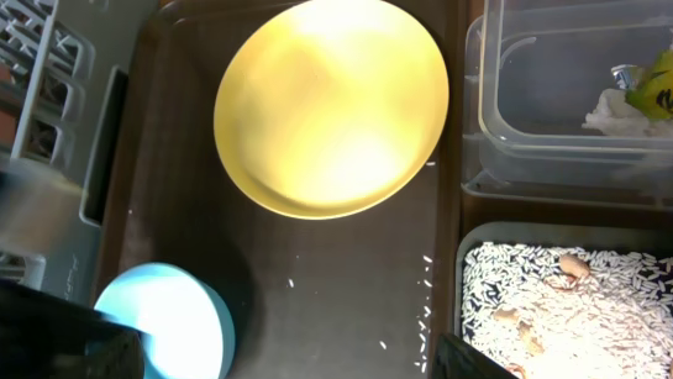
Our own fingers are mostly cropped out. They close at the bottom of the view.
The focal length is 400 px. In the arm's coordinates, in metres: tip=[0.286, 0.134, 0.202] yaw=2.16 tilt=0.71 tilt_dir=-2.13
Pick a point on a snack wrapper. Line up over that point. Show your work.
Snack wrapper: at (661, 84)
Going straight down, the gripper lands at: (380, 325)
Gap right in the image ~ 0.160 m
Gap up in the image ~ 0.132 m
Image right, in the arm's axes = (cos(yaw), sin(yaw)) = (cos(2.16), sin(2.16)) = (-0.556, 0.831)
Image up, in the arm's axes = (-sin(yaw), cos(yaw)) = (-0.831, -0.556)
Move = gap right * image right + gap up * image up = 0.160 * (-0.556, 0.831) + 0.132 * (-0.831, -0.556) = (-0.199, 0.060) m
Target = tip + move = (0.286, 0.134) + (-0.199, 0.060) = (0.087, 0.194) m
Length of the move = sqrt((-0.199)**2 + 0.060**2) = 0.208 m
Already lined up (within 0.02 m)? 0.208 >= 0.02, so no
